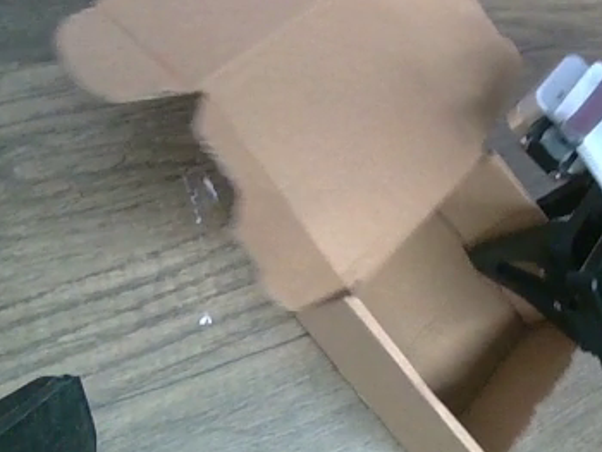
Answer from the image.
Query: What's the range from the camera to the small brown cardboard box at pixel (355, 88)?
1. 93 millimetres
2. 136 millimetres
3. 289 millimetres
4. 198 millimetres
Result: 3. 289 millimetres
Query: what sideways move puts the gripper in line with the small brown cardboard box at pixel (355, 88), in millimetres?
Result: Left 11 millimetres
